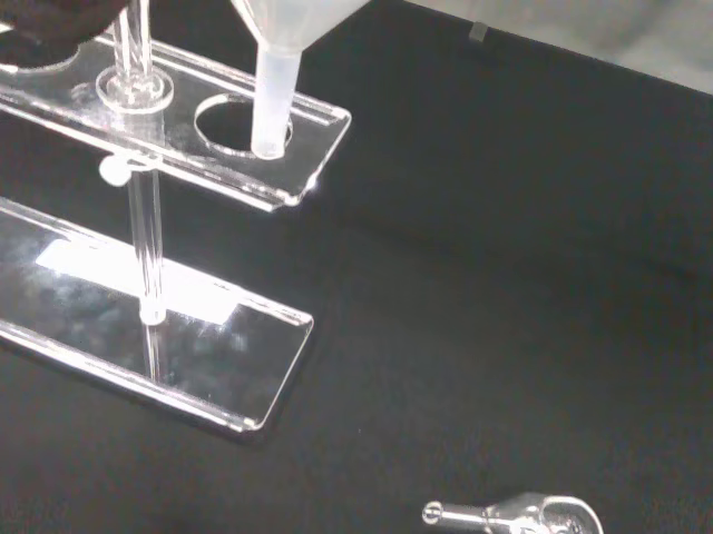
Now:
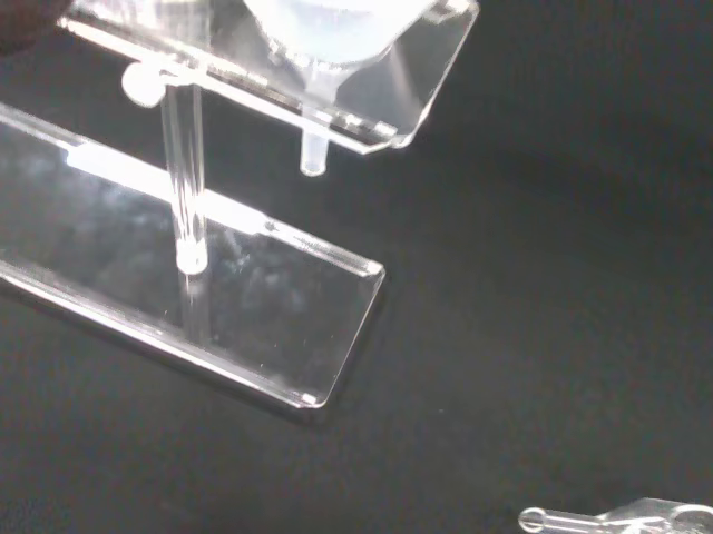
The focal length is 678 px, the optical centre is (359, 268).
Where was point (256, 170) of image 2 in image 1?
[208, 243]
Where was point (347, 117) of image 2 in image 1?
[256, 186]
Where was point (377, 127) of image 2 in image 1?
[277, 192]
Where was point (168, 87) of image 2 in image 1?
[134, 172]
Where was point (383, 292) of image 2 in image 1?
[313, 337]
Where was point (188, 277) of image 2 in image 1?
[149, 327]
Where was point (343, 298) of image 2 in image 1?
[279, 342]
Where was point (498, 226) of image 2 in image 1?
[410, 283]
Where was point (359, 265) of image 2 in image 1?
[293, 316]
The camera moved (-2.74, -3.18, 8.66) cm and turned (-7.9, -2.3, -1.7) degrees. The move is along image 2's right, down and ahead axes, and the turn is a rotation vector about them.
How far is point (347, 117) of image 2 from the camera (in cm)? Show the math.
Match in image 1: (256, 186)
Lens distortion: small
Corrected for the turn = (256, 186) rotated by (7.9, 2.3, 1.7) degrees = (285, 87)
Parallax in x = 285 − 347 = -62 px
Pixels from centre = 285 − 359 = -74 px
Depth = (focal length × move right − pixels from centre × move ahead) / parallax = (678 × (-2.74) − (-74) × 8.66) / (-62) = (-1857.72 − (-640.84)) / (-62) = -1216.88 / (-62) = 19.6 cm
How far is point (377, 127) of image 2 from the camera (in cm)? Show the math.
Match in image 1: (277, 192)
Lens distortion: small
Corrected for the turn = (277, 192) rotated by (7.9, 2.3, 1.7) degrees = (307, 94)
Parallax in x = 307 − 377 = -70 px
Pixels from centre = 307 − 359 = -52 px
Depth = (focal length × move right − pixels from centre × move ahead) / parallax = (678 × (-2.74) − (-52) × 8.66) / (-70) = (-1857.72 − (-450.32)) / (-70) = -1407.4 / (-70) = 20.1 cm
